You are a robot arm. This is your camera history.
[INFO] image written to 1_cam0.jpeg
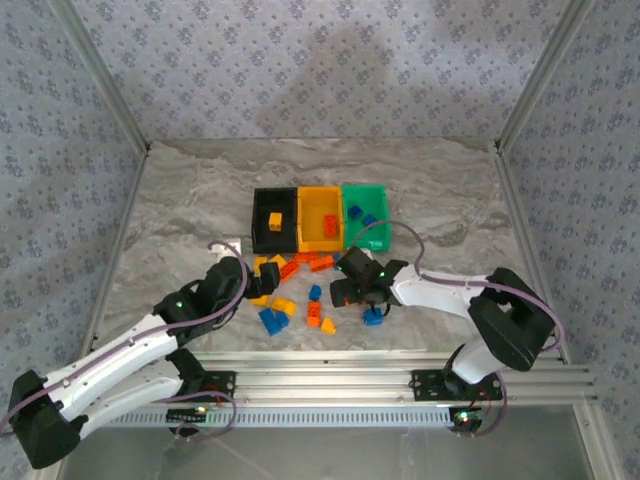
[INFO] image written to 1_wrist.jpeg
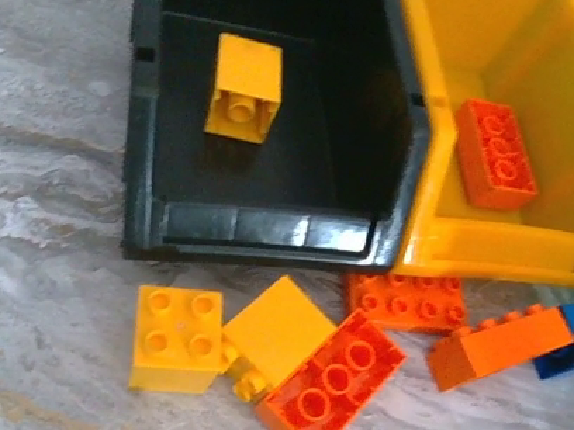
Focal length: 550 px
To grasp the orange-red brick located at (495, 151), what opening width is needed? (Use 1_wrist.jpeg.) 3.9 cm
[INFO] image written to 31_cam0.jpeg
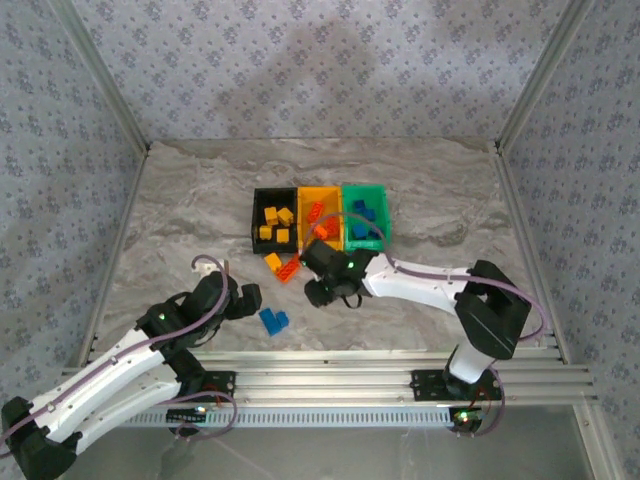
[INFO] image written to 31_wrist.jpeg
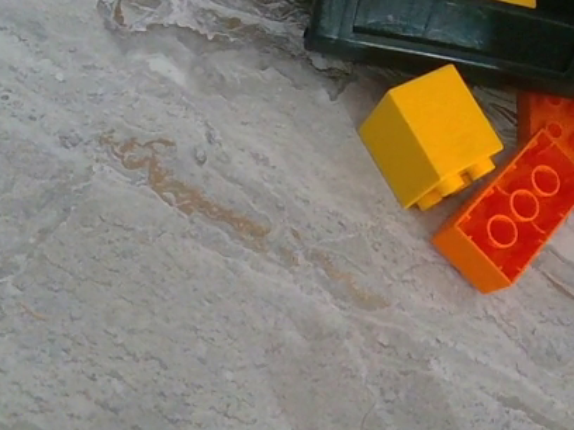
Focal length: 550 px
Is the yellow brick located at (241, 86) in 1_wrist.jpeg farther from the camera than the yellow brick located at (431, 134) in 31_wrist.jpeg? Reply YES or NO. YES
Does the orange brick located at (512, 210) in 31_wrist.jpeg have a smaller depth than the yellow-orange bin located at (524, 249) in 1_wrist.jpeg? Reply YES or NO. YES
